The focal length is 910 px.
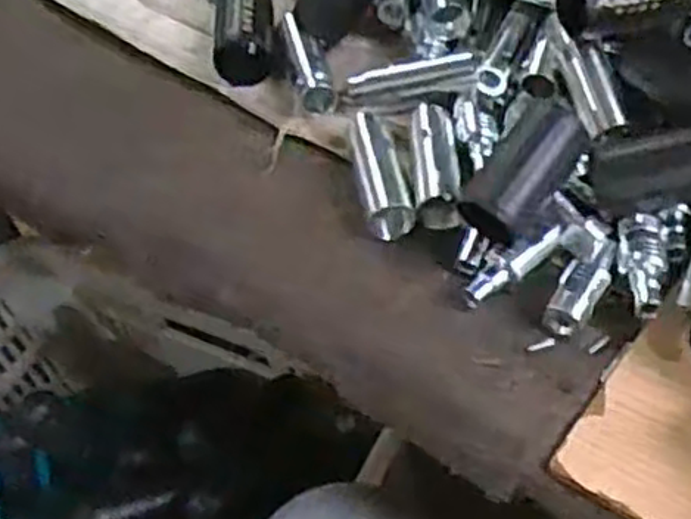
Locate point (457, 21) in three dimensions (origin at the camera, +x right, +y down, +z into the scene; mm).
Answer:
(64, -134, 507)

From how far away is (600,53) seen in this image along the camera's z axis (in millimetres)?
442

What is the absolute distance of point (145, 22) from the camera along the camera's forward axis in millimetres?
582

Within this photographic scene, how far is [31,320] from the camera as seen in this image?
887 millimetres

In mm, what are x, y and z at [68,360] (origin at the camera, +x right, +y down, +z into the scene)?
(-272, 100, 946)

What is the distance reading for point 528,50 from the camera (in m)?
0.472

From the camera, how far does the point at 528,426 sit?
36.6 centimetres

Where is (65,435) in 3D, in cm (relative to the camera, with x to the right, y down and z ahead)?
(-21.1, 13.5, 72.8)

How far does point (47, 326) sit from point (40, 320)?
1.5 cm

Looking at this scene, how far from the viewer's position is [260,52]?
0.535 metres

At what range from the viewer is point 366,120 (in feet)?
1.560

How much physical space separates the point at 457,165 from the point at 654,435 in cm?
16.5

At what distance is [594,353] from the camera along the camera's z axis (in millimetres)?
387

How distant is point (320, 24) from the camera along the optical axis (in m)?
0.542

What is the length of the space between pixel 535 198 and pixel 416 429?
11.4 cm

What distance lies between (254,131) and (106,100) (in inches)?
5.47

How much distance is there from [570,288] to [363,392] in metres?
0.104
